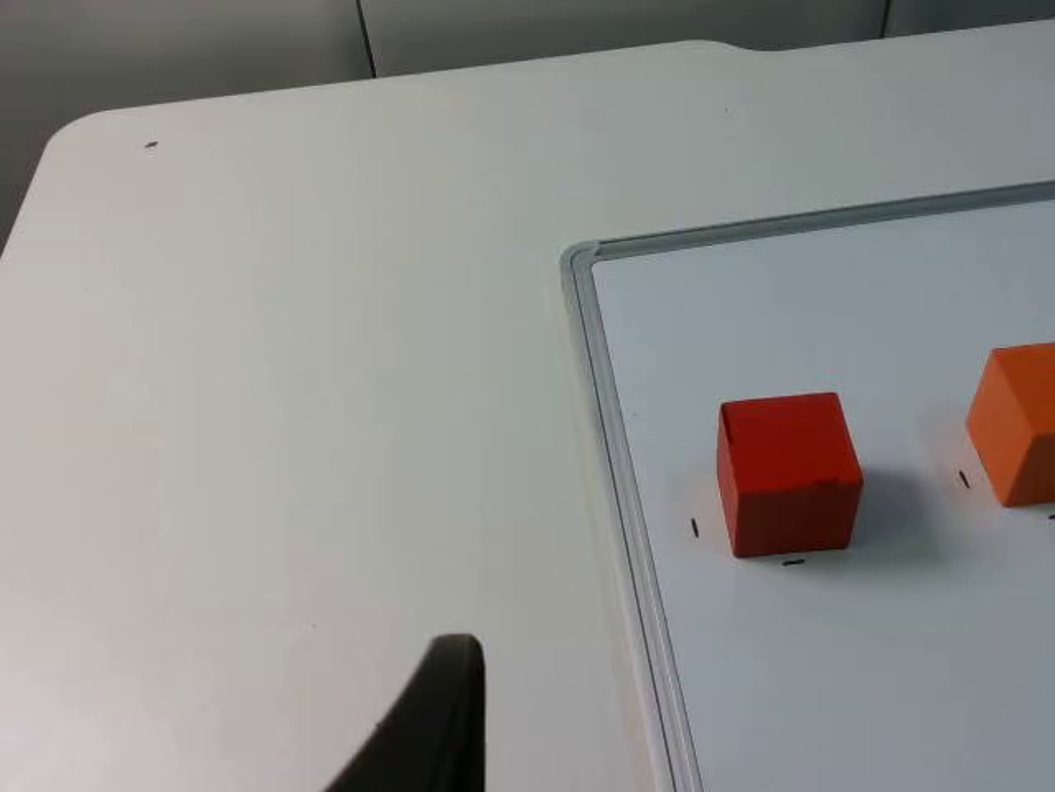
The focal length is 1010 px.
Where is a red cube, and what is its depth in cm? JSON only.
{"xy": [788, 471], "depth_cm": 41.2}
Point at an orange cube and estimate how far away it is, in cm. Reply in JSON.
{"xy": [1019, 423], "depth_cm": 42.7}
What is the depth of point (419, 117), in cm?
71.6
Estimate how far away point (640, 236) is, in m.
0.60
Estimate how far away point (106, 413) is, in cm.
54.7
